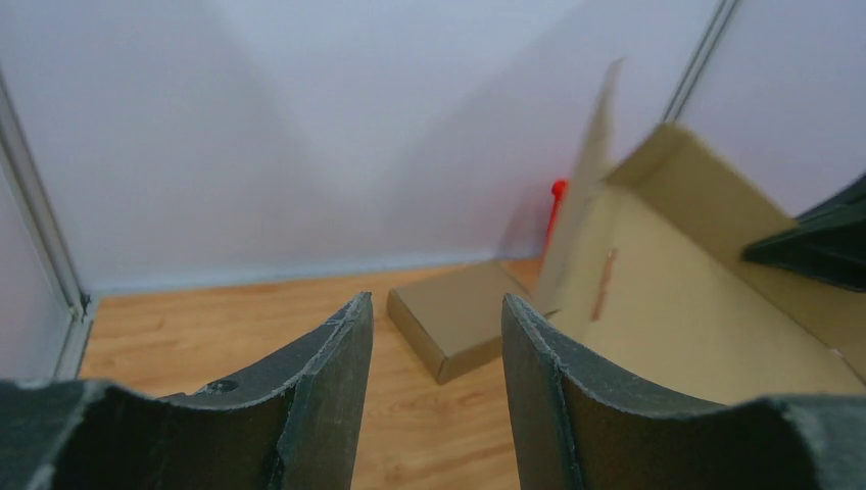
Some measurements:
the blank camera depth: 319 millimeters.
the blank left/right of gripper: Right.
